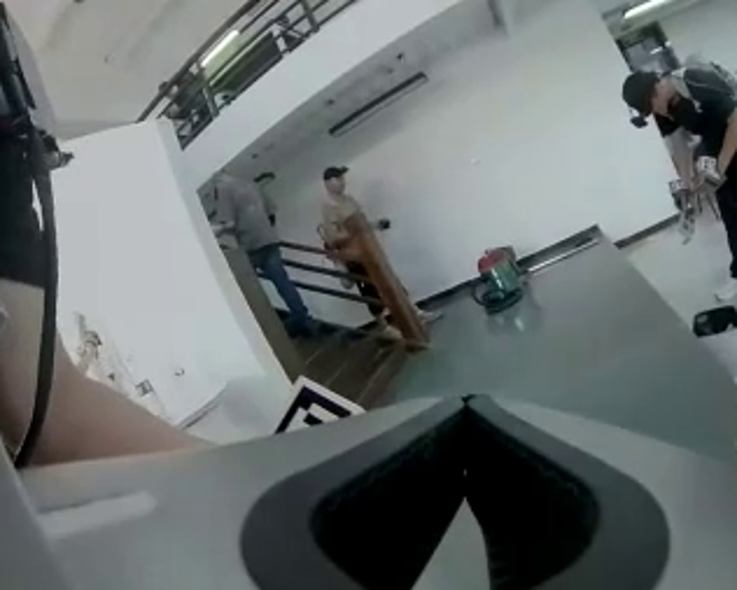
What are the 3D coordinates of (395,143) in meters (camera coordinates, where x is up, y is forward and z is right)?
(1.676, 3.711, 0.244)

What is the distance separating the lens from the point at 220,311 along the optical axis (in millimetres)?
1783

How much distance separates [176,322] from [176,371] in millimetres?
279

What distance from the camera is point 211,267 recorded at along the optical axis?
5.716 ft

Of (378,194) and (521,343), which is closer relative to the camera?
(521,343)

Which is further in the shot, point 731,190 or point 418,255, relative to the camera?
point 418,255

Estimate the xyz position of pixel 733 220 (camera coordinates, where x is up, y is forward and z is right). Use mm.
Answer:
(351, 1297, 2065)

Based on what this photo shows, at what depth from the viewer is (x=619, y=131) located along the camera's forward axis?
269.9 cm

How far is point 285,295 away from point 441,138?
227.1cm

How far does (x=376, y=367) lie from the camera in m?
2.92

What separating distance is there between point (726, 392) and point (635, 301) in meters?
0.99

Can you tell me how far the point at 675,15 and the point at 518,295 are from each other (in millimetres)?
4806

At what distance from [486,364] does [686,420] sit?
1348 mm

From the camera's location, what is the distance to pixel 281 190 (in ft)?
14.62

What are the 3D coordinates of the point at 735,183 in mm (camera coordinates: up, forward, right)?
(549, 1184, 1978)

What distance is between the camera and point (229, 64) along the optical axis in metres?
3.40

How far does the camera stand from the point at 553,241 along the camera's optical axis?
3.37 m

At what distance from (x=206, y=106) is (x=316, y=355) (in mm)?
3048

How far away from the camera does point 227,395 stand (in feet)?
5.47

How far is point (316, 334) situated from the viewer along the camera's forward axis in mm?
3360

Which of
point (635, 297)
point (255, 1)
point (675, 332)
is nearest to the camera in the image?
point (675, 332)

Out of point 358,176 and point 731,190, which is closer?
point 731,190

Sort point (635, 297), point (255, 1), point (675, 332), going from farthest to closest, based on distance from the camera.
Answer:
1. point (255, 1)
2. point (635, 297)
3. point (675, 332)
